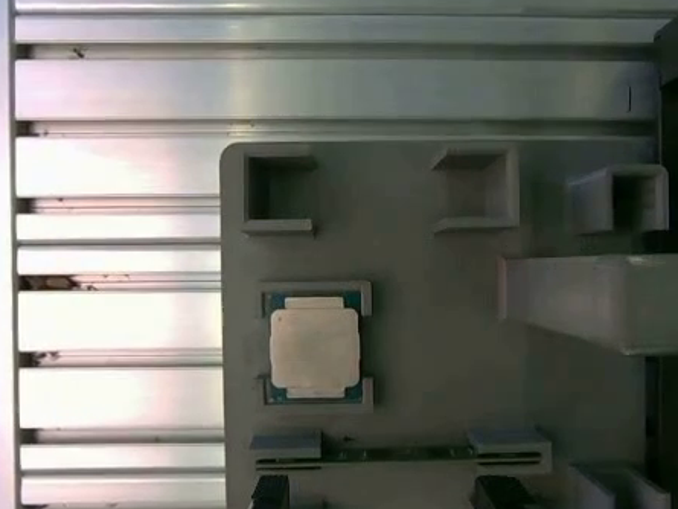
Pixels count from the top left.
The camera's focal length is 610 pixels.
What's the length of the vector from the spot at pixel (73, 11) to the spot at pixel (156, 73)? Answer in cm. Format: JSON
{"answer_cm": 5.4}
Camera-to-spot at pixel (328, 346) range? Answer in cm. Format: JSON
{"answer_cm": 29.1}
Would you say the spot at pixel (127, 445) sits under 18cm away from the camera? Format: JSON
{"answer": false}
How far away does the spot at pixel (73, 11) sit from the point where this was shot? Answer in cm. Format: JSON
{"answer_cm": 31.5}
Compute the depth of the spot at pixel (342, 497) in camera coordinates. Answer in cm. Format: JSON
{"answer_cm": 30.6}
So how far is the spot at pixel (342, 497) from the spot at pixel (238, 87)? Answer in cm. Format: JSON
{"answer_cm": 21.7}
